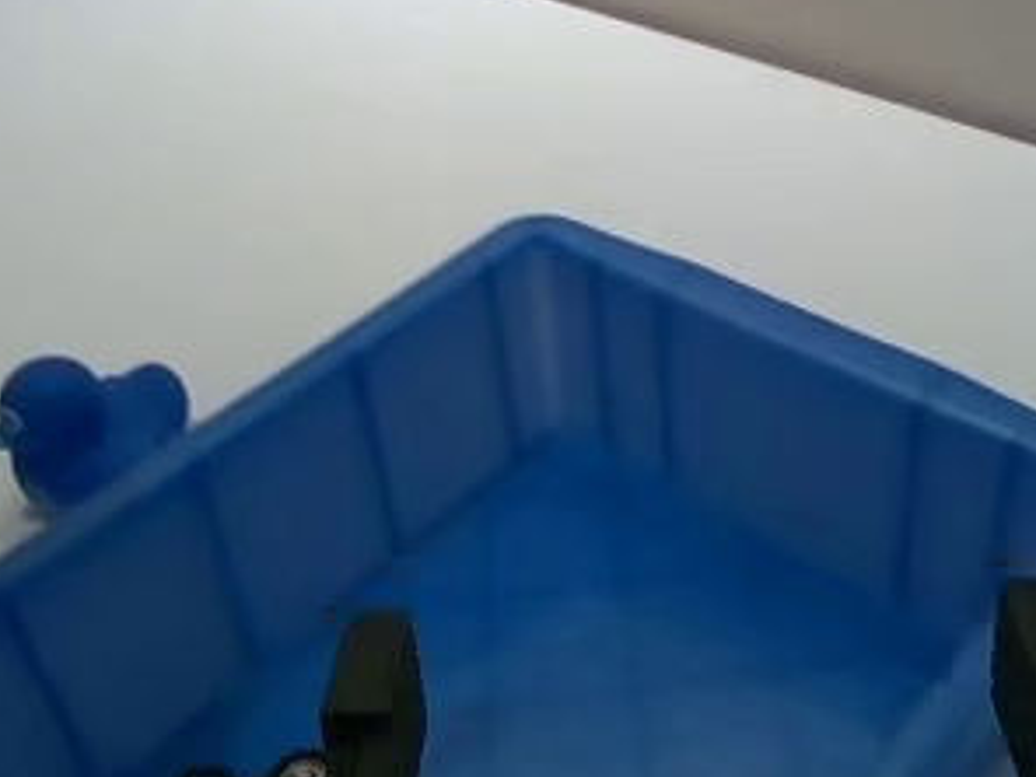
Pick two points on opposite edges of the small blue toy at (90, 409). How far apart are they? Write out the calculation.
Physical size ≈ 4.8 cm
Opposite edges: (8, 459), (161, 367)
Size in the image = √((161 - 8)² + (459 - 367)²) = 179 px
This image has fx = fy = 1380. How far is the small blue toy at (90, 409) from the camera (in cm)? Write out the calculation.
Distance = focal length × physical size / size in the image = 1380 × 4.8 / 179 = 37.0 cm
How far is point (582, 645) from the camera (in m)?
0.343
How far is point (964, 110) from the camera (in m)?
0.554
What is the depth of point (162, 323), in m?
0.470
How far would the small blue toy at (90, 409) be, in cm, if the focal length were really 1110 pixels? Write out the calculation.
Distance = focal length × physical size / size in the image = 1110 × 4.8 / 179 = 29.8 cm
